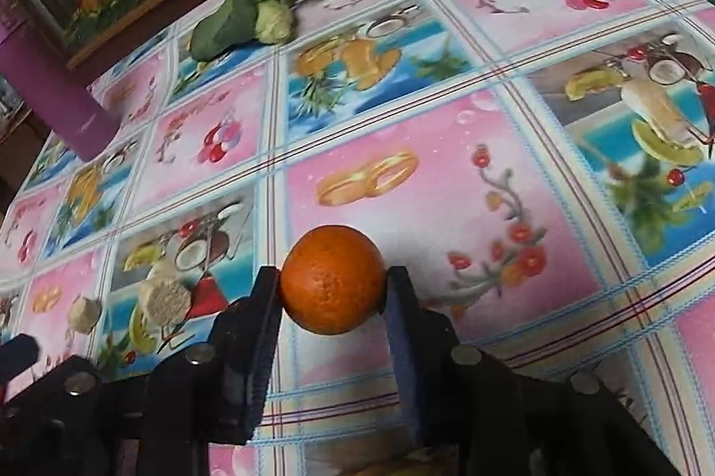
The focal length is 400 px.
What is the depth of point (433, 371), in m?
0.07
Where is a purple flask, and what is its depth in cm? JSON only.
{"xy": [4, 35], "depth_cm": 28.3}
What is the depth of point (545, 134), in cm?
17.1
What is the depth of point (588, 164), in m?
0.15
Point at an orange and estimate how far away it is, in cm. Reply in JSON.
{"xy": [332, 277], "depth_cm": 10.7}
